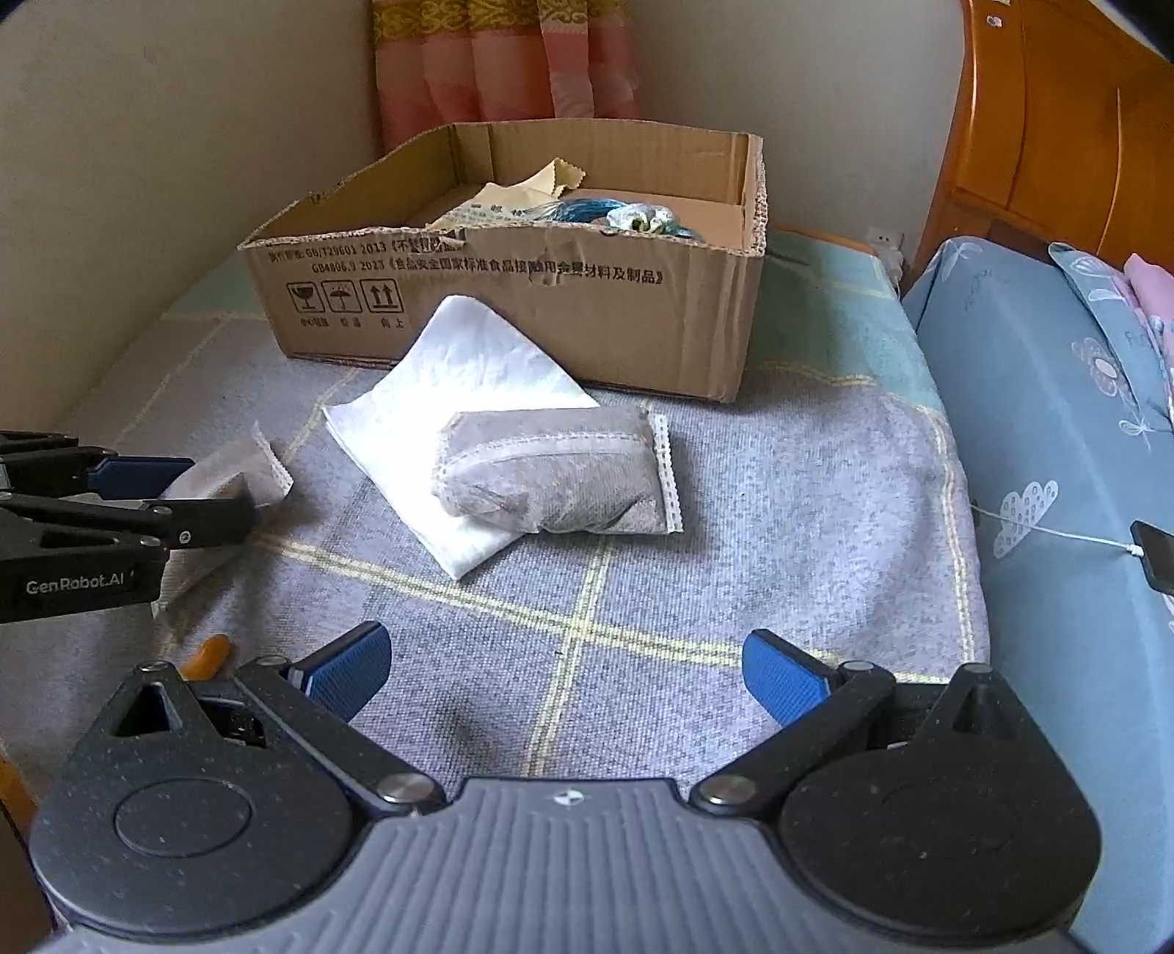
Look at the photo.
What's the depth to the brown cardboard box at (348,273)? approximately 0.219 m
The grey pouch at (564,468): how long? approximately 0.087 m
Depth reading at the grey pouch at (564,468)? approximately 0.188 m
